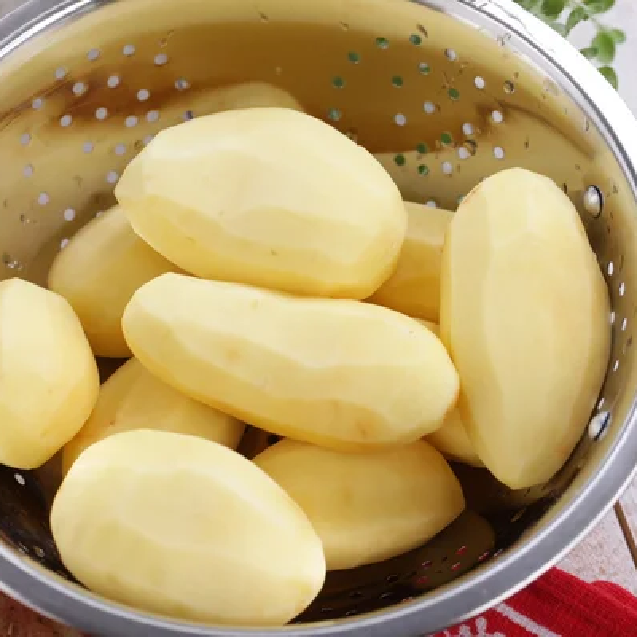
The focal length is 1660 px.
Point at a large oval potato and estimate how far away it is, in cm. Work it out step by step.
Pixel: (295, 360)
Endpoints: (123, 319), (454, 402)
Apparent size = sqrt((454 - 123)^2 + (402 - 319)^2) = 341 px
Actual size: about 10.5 cm
Distance from the camera = focal length * actual size / apparent size = 1660 * 10.5 / 341 = 51.1 cm
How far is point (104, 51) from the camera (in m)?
0.576
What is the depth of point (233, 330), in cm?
51.3
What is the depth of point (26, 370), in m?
0.520
